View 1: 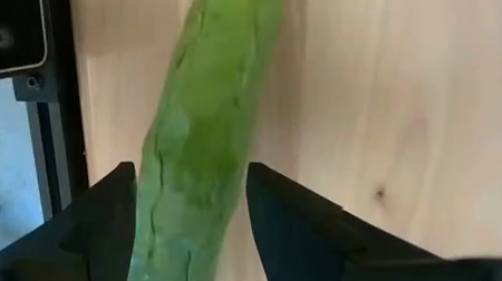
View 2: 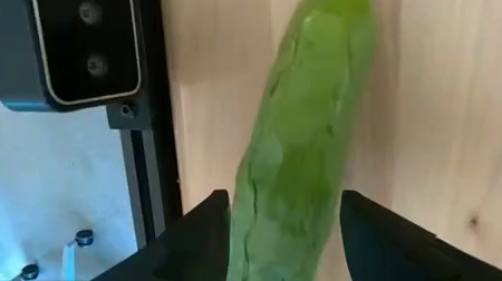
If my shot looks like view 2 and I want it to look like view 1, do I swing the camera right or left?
Right
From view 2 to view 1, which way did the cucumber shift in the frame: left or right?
Left
